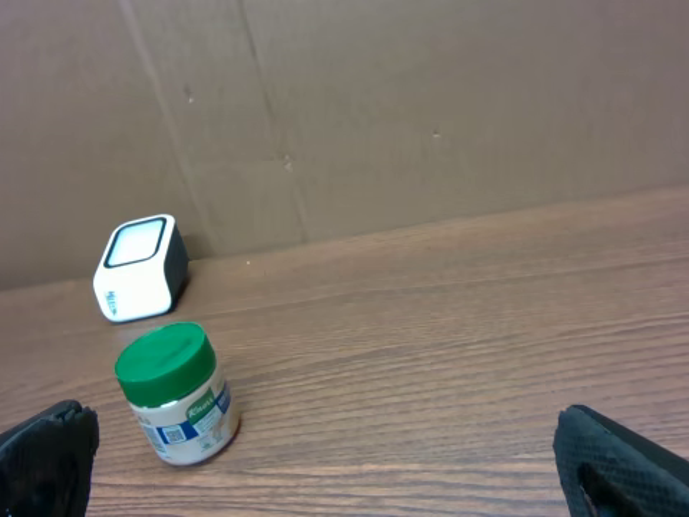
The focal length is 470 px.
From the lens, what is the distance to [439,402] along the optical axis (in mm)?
340

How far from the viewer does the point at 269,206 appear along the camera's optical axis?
0.642 metres

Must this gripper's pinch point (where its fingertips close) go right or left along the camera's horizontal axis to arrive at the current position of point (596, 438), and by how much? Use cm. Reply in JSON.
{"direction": "right", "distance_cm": 4.6}

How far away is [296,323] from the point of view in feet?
1.559

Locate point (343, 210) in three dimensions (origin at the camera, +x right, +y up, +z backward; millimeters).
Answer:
(-1, 65, -632)

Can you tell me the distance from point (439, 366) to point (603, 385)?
4.48 inches

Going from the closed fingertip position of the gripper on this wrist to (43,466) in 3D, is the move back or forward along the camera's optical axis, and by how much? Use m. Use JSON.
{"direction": "back", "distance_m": 0.018}

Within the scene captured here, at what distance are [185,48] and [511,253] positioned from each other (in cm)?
45.0

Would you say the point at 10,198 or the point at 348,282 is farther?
the point at 10,198

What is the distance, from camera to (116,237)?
0.593 meters

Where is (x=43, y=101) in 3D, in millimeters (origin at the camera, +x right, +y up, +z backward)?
(-404, 211, -611)

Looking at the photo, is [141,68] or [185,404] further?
[141,68]

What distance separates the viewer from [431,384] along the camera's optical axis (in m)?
0.358

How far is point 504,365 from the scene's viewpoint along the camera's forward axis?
1.177ft

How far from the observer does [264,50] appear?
548mm

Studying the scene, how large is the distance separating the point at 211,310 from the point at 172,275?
0.243 feet

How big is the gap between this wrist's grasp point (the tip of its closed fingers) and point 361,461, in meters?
0.236

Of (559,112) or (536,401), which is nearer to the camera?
(536,401)

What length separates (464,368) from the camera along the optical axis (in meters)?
0.365

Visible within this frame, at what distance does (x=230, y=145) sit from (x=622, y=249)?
47.0cm

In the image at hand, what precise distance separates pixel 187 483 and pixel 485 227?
427 mm

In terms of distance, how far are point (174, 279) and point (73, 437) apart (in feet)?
1.676

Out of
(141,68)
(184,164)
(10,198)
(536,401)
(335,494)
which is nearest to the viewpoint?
(335,494)

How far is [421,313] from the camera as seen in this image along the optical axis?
0.443 metres

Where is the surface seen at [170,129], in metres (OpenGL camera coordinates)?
(-0.230, 0.169, -0.607)

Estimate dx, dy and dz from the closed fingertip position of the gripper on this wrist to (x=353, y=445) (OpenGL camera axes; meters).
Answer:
(0.009, -0.095, -0.227)

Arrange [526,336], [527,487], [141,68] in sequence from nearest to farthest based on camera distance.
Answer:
[527,487]
[526,336]
[141,68]
